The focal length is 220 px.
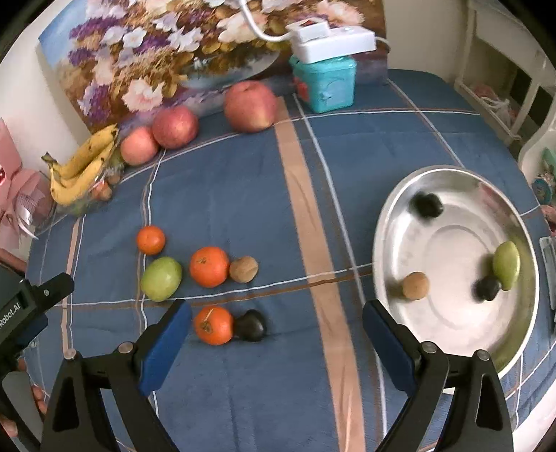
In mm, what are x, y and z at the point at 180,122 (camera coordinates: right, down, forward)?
(-148, -161, 290)

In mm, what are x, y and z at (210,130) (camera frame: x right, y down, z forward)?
(-111, -159, 330)

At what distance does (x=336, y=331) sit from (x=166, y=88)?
1.416 feet

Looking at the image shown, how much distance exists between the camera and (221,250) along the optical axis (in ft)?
0.686

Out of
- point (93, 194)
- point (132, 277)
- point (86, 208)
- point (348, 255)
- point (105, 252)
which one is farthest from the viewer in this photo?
point (86, 208)

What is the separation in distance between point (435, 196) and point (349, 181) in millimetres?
100

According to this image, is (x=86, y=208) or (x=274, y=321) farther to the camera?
(x=86, y=208)

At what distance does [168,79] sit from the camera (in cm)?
28.0

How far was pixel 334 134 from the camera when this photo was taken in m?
0.271

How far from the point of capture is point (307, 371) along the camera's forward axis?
16.2 cm

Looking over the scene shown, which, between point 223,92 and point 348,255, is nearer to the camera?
point 348,255

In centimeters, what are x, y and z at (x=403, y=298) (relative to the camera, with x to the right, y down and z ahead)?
(11.7, 6.5, 17.3)

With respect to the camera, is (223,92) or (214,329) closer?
(214,329)

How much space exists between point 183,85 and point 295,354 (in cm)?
41.8

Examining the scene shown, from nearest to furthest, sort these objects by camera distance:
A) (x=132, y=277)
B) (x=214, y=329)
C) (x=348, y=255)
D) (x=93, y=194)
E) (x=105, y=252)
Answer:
(x=214, y=329), (x=348, y=255), (x=132, y=277), (x=105, y=252), (x=93, y=194)

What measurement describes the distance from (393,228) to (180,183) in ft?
0.874

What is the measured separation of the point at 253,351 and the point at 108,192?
1.169ft

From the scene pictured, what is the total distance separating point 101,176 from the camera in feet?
0.903

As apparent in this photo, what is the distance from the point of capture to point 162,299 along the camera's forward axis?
0.647 feet

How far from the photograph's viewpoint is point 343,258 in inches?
7.95

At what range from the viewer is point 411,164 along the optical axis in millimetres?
232

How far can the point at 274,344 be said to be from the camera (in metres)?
0.177

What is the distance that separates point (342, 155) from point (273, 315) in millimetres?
197
